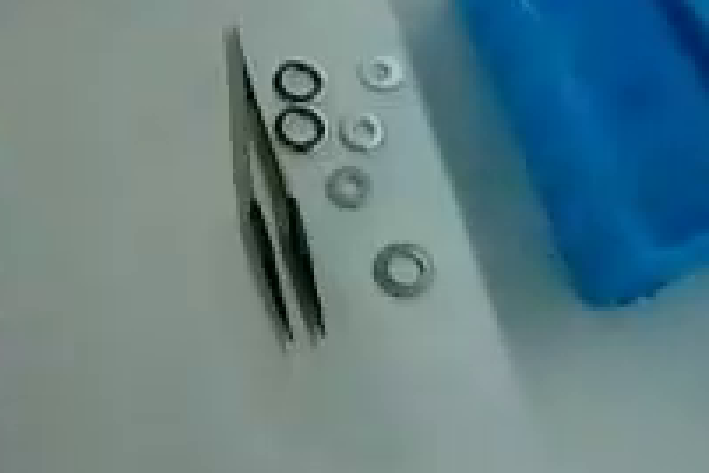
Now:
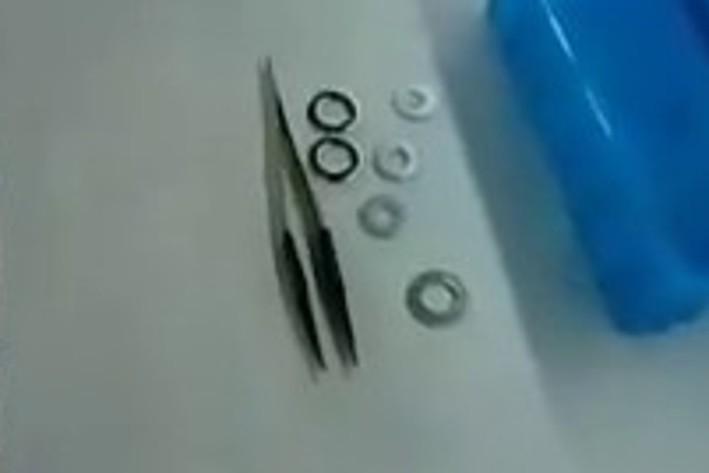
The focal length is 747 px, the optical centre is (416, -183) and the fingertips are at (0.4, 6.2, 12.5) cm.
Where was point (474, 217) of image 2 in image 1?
[440, 189]
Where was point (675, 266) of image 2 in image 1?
[641, 242]
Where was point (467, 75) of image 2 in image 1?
[432, 48]
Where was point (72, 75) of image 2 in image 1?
[40, 46]
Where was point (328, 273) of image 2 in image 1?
[295, 244]
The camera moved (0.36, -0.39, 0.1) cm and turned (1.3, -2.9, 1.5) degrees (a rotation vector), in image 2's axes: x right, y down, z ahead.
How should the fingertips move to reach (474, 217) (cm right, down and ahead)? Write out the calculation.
In image 1: (440, 189)
Lens distortion: too large to triangulate
Depth by eye: about 22.5 cm
Right of the camera: about 2.0 cm
Down from the camera: about 13.4 cm
Offset = (right, down, depth) - fingertips = (2.0, 13.4, 22.5) - (0.4, 6.2, 12.5) = (1.6, 7.2, 10.0) cm
Would the fingertips close on that exact spot? no
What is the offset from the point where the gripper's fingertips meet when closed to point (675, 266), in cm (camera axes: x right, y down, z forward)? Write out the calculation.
In image 1: (641, 242)
Lens distortion: too large to triangulate
Depth by eye: about 16.9 cm
Right of the camera: about 7.1 cm
Down from the camera: about 12.3 cm
Offset = (right, down, depth) - fingertips = (7.1, 12.3, 16.9) - (0.4, 6.2, 12.5) = (6.7, 6.1, 4.4) cm
Would the fingertips close on that exact spot? no
